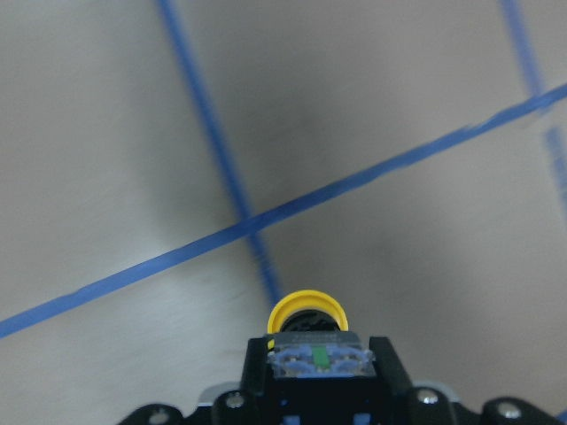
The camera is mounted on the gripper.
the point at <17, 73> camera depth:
26 centimeters.
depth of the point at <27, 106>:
26 centimeters.
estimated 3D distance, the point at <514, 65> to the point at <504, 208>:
11 centimeters.
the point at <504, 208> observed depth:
32 centimeters.
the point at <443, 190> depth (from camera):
31 centimeters.
